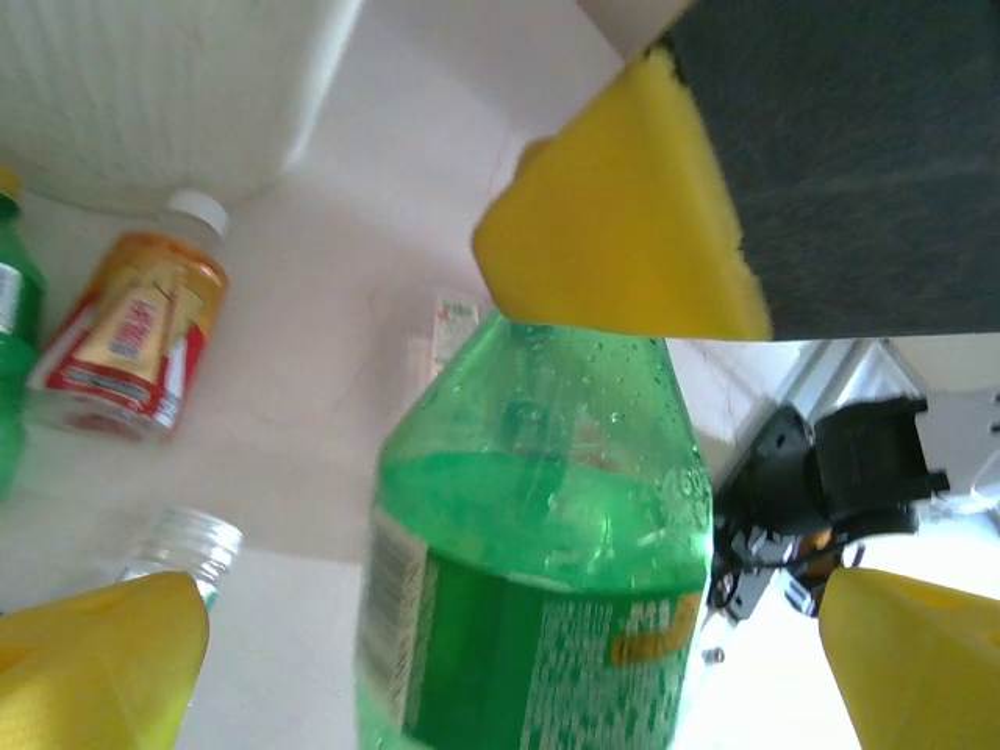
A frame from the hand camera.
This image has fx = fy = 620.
Input: If one sentence says the yellow cap at pixel (8, 178) is not left of centre and another says the yellow cap at pixel (8, 178) is not right of centre, which sentence is correct, the first or the second?
Output: the second
Input: If the arm slides the yellow cap at pixel (8, 178) to the left in the image, does that move it toward or away from the green bottle at pixel (539, 558)?
Output: away from
Input: A laser rangefinder at the camera fires one pulse that strikes both the yellow cap at pixel (8, 178) and the green bottle at pixel (539, 558). Does the reflection off the yellow cap at pixel (8, 178) come back later?
Output: yes
